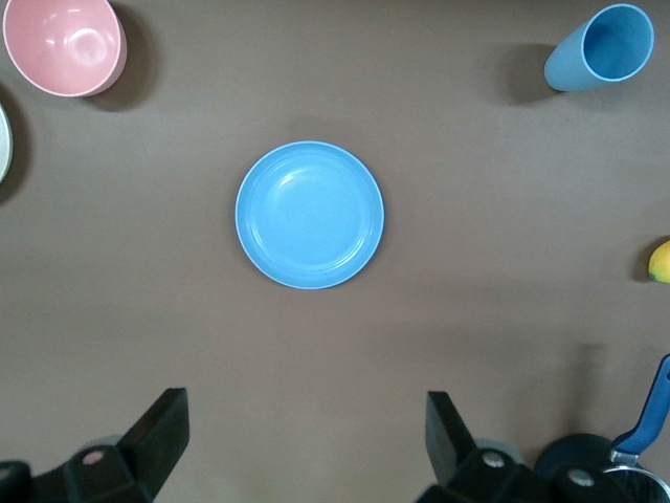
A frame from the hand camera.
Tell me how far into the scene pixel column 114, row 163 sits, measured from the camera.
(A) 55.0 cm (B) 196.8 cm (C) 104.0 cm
A

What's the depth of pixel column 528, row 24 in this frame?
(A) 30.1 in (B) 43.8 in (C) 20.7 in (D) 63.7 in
C

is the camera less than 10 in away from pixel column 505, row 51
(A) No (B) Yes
A

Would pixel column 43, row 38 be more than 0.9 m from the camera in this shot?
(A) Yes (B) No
B

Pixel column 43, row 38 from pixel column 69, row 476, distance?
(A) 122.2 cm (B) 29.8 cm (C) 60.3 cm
C

